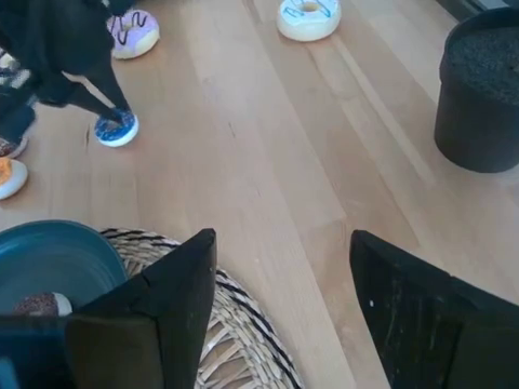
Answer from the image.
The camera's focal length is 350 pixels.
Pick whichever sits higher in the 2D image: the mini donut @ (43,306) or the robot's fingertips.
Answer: The robot's fingertips are higher in the 2D image.
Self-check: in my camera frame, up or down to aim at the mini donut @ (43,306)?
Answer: The gripper should go down.
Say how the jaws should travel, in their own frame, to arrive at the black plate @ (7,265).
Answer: Move 23.2 cm left, 11.3 cm down and 17.3 cm forward.
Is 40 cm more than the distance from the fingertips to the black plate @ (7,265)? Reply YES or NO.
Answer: YES.
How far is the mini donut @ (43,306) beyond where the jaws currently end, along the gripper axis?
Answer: Around 13.0 cm to go.
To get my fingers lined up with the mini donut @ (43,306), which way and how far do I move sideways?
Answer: 17.7 cm left, roughly.
